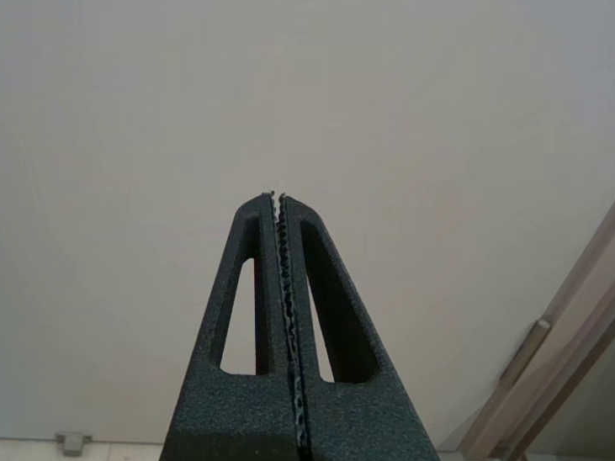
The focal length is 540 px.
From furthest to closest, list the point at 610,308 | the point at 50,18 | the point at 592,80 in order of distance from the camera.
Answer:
the point at 610,308
the point at 592,80
the point at 50,18

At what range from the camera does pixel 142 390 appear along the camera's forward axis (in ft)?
2.393

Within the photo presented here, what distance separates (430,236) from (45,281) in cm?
44.2

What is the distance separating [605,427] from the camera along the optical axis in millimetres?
828

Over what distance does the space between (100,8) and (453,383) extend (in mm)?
656

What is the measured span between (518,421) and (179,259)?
574 millimetres

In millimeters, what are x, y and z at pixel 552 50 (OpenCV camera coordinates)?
(202, -151, 493)

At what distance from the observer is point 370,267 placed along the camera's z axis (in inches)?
24.91

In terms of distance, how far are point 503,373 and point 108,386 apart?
1.795 feet

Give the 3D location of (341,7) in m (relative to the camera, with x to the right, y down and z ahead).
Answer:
(0.025, -0.179, 0.449)

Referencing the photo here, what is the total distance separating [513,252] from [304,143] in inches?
10.92

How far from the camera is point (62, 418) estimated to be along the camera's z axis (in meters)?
0.750

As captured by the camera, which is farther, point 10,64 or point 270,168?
point 270,168

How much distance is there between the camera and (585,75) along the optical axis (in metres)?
0.512

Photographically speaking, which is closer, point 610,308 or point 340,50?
point 340,50

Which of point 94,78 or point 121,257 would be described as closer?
point 94,78

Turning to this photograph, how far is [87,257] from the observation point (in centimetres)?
58.1

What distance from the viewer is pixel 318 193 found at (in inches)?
22.07

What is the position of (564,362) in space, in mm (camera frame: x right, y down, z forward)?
(325, 172, 751)

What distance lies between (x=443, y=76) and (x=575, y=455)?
66.8 centimetres

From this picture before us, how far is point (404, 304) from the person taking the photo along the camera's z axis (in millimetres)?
677

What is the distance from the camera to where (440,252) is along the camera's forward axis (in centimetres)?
62.7

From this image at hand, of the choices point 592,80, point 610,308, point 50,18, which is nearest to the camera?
point 50,18
